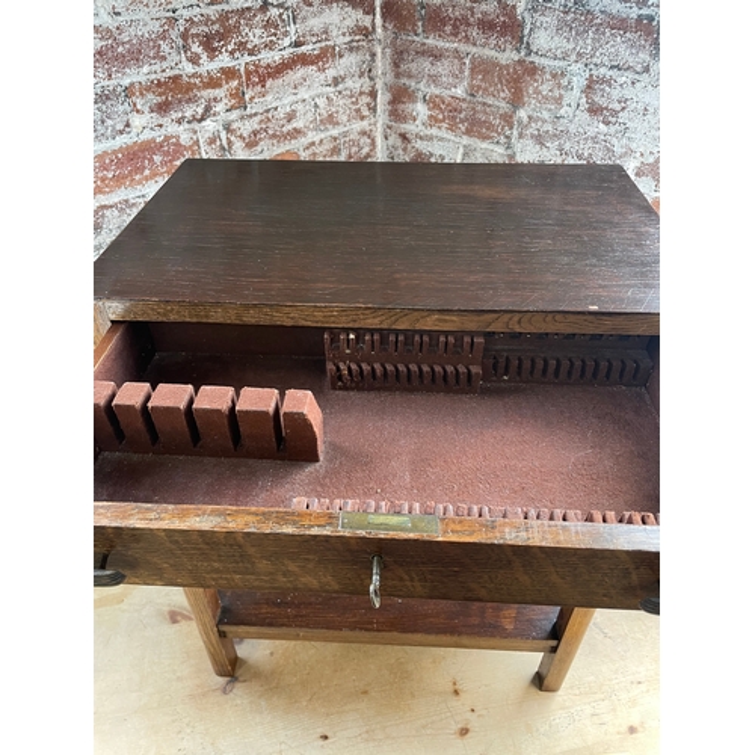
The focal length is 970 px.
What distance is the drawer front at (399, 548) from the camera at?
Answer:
roughly 70.1 centimeters
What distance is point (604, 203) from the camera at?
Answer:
roughly 100.2 centimeters
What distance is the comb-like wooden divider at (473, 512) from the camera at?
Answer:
roughly 80.5 centimeters
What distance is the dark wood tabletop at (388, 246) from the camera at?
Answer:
roughly 93.0 centimeters
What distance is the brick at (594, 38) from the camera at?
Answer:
roughly 119.3 centimeters
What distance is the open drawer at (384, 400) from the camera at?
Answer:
roughly 92.6 centimeters
